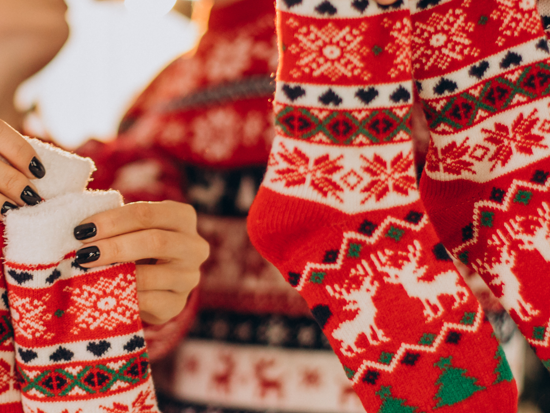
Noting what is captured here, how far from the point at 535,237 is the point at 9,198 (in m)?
0.38

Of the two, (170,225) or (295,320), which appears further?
(295,320)

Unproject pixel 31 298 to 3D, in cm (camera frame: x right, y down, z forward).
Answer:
(-16, 6, 58)

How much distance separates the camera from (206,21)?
108 cm

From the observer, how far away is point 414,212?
662mm

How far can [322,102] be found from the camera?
64cm

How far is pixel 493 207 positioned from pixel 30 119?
0.46 meters

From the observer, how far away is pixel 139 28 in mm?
2520

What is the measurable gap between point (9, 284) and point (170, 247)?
0.11m

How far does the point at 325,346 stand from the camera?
3.03 feet

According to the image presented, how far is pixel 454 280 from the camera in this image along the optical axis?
66 centimetres

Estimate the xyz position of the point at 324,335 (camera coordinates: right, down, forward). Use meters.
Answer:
(0.04, 0.11, 0.76)

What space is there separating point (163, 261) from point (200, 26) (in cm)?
56

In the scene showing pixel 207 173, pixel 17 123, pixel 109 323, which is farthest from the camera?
pixel 207 173

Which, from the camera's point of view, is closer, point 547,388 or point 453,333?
point 453,333

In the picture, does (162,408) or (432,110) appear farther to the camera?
(162,408)

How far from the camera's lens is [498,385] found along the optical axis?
64cm

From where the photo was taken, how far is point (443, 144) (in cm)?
68

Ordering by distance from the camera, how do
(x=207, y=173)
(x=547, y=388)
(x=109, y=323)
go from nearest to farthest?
(x=109, y=323) < (x=207, y=173) < (x=547, y=388)

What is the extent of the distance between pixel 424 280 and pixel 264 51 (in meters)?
0.42

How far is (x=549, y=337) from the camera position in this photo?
0.66 m

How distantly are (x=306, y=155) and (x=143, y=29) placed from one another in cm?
196

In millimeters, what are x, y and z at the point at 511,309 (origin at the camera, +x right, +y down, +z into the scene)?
(173, 76, 669)
